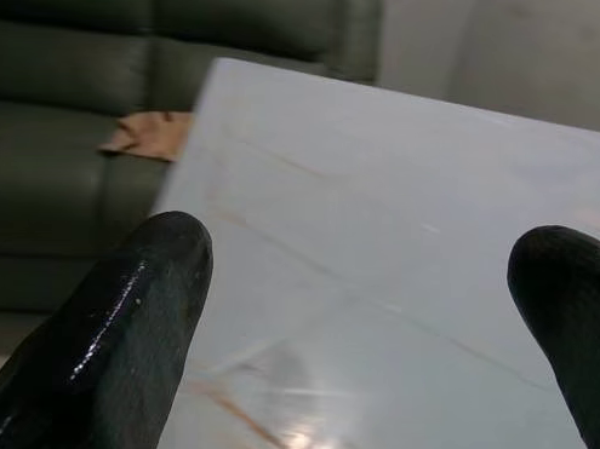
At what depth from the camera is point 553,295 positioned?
86 millimetres

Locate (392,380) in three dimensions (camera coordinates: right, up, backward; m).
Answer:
(0.044, -0.075, -0.237)

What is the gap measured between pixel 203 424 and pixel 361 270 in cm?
14.7

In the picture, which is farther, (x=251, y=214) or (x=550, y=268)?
(x=251, y=214)

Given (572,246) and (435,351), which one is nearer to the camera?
(572,246)

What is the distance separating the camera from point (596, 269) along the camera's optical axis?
76mm

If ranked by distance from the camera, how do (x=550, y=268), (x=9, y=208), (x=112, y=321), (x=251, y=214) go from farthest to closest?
(x=9, y=208) → (x=251, y=214) → (x=550, y=268) → (x=112, y=321)

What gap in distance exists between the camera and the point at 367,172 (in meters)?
0.461

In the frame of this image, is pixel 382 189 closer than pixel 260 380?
No

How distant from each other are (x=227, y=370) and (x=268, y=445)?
0.041 meters

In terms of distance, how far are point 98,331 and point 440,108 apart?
0.766 metres

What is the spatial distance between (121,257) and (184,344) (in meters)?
0.020

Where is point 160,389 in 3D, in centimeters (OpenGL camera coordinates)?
(-2.2, -2.5, -7.8)

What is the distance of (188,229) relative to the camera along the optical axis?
9.5 cm

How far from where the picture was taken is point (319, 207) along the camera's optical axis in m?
0.380

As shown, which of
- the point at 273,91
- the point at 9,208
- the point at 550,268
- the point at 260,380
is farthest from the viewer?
the point at 9,208

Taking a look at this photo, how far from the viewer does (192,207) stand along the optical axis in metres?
0.343

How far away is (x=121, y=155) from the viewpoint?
0.998m

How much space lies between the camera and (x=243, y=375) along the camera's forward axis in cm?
22.5

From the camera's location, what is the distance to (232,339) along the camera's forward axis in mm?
242

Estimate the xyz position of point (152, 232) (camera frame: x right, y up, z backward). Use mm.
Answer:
(-27, -1, -90)

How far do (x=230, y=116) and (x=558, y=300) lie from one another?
47.4cm

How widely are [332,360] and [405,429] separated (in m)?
0.047
